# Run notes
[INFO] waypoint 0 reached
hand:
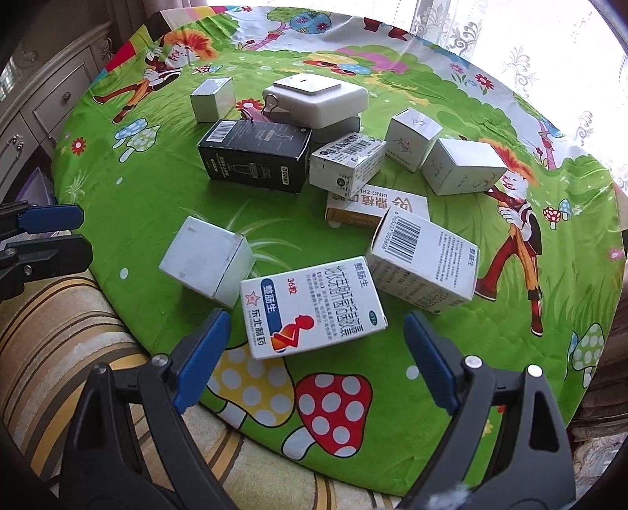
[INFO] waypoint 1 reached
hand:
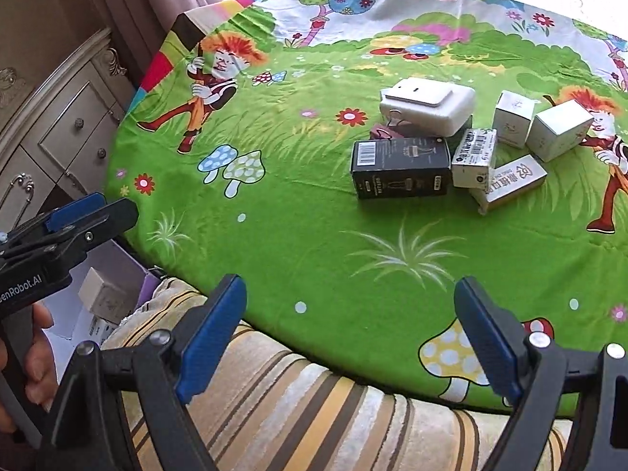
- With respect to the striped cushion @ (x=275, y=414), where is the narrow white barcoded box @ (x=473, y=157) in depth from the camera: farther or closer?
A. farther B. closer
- A. farther
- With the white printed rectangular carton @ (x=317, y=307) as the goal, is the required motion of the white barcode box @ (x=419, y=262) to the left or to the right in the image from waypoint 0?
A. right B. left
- B. left
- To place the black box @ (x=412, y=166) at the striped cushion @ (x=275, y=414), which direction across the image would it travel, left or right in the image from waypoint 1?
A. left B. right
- A. left
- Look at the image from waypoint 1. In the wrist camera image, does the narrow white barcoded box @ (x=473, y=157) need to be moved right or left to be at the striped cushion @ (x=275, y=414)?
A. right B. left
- B. left
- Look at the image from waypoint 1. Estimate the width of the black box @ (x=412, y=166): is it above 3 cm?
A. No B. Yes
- B. Yes
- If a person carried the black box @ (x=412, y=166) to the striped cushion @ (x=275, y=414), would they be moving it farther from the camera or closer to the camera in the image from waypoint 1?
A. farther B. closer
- B. closer
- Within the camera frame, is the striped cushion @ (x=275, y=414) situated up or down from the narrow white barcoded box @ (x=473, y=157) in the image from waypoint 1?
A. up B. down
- B. down
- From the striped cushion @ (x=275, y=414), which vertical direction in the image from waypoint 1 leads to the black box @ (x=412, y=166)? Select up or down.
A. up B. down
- A. up
